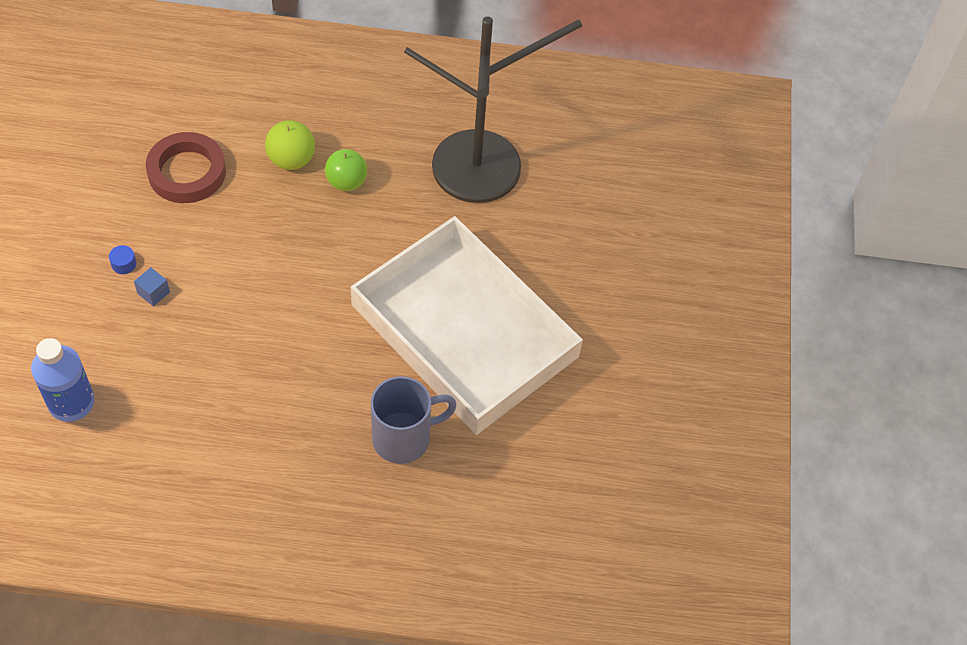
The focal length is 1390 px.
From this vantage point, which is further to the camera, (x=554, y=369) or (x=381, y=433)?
(x=554, y=369)

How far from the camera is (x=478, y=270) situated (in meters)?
1.969

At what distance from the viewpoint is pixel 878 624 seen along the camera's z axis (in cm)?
261.6

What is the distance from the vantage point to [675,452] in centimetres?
183.8

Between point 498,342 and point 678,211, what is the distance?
0.356 meters

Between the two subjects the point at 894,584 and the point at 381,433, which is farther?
the point at 894,584

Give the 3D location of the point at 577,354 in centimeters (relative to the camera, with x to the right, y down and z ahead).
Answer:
(12.8, 4.4, 189.5)

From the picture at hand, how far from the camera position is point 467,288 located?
6.405 ft

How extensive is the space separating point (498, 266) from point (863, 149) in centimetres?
158.3

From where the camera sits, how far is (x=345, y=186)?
2.001m

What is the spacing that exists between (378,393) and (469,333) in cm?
20.3

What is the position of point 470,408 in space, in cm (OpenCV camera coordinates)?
(-1.7, 11.2, 180.3)

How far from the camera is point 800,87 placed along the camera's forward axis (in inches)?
130.36

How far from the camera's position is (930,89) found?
263.4cm

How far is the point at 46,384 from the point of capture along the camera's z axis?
68.23 inches

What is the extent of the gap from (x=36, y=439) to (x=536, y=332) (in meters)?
0.677
